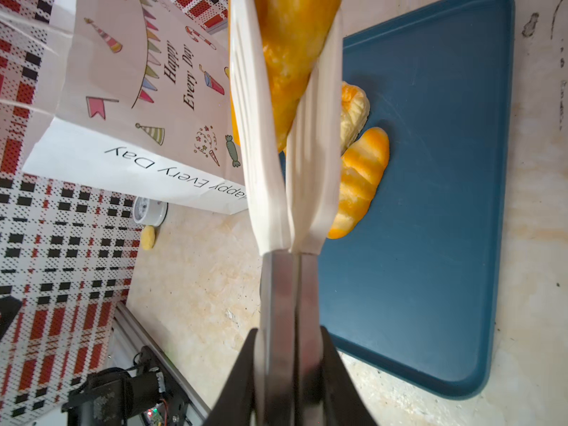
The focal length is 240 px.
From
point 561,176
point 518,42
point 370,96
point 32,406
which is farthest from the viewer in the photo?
point 32,406

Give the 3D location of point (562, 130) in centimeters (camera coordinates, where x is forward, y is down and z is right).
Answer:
(20.0, -6.6, 23.6)

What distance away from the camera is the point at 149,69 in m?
0.23

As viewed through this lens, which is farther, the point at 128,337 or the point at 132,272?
the point at 132,272

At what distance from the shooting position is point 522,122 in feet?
0.71

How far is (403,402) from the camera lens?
0.25m

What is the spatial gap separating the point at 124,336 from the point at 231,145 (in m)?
0.64

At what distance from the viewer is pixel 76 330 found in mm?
651

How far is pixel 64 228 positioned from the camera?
0.60 metres

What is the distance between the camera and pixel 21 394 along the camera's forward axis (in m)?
0.59

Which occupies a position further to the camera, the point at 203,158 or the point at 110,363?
the point at 110,363

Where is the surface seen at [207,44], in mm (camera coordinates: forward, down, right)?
(331, -222, -107)

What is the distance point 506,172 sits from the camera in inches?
8.29

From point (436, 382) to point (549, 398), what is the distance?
0.08 meters

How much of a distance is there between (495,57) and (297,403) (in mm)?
324

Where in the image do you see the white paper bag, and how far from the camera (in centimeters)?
(145, 111), 22.2 centimeters

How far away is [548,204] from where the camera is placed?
0.20 m

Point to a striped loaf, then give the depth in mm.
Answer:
(356, 184), 266 mm

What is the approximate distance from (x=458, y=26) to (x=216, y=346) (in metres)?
0.54
